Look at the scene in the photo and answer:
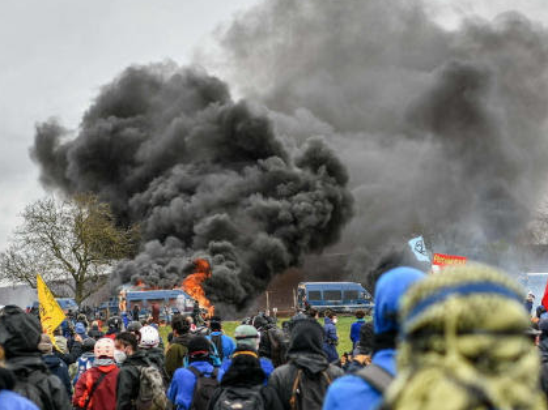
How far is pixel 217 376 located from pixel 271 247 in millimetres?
49998

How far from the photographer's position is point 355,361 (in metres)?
10.9

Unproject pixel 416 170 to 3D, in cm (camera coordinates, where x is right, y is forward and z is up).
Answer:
(1027, 7479, 246)

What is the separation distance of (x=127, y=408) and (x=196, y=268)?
145 ft

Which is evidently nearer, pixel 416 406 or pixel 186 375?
pixel 416 406

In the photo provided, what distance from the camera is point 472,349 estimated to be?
7.31 ft

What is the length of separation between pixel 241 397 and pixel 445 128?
235 ft

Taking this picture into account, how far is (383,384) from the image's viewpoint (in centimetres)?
433

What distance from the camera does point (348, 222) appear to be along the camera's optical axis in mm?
69711

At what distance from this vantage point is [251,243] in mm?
59794

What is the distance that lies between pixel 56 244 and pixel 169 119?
13731 mm

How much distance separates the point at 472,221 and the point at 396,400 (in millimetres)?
74573

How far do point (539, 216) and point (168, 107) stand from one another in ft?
91.7

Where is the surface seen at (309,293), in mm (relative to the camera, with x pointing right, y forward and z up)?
(1896, 55278, -4755)

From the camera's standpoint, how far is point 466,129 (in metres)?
78.0

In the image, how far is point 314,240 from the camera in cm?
6537

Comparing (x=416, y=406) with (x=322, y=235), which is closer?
(x=416, y=406)

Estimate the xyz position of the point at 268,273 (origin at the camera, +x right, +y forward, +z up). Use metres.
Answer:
(-0.31, 60.77, -4.07)

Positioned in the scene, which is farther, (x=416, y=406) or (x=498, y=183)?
(x=498, y=183)

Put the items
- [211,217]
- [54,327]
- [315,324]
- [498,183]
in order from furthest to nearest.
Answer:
[498,183] → [211,217] → [54,327] → [315,324]

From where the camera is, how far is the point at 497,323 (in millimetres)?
2244

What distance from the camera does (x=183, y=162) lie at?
67451mm

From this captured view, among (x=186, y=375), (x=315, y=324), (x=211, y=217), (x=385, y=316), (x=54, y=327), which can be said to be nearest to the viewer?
(x=385, y=316)
